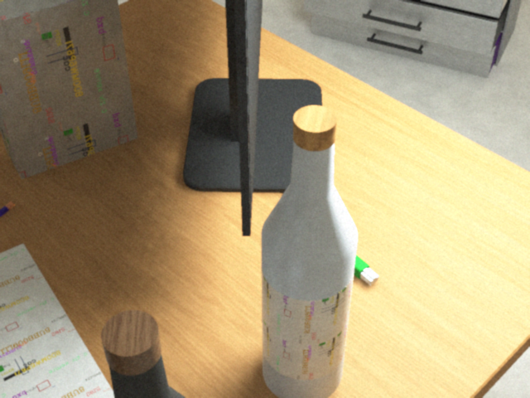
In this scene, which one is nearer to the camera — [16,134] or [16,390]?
[16,390]

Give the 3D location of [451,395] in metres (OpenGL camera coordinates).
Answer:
(0.173, -0.181, -0.736)

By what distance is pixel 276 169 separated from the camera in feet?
3.111

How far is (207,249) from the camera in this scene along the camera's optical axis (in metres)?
0.869

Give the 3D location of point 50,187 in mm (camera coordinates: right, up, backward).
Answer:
(-254, 13, -941)

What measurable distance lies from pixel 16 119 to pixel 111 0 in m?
0.173

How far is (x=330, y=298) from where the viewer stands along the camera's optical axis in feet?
2.063

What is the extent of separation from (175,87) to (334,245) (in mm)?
550

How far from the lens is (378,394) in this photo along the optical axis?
0.737 meters

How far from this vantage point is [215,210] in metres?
0.913

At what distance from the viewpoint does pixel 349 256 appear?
611 mm

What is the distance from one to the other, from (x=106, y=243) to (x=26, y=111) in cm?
17.6

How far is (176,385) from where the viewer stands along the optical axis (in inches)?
29.29

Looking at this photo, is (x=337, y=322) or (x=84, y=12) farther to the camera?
(x=84, y=12)

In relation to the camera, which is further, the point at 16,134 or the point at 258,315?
the point at 16,134

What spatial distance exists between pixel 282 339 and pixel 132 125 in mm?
422

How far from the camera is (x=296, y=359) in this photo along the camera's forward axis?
682 millimetres

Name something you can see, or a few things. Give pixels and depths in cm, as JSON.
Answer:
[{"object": "bottle", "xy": [307, 269], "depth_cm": 60.0}]
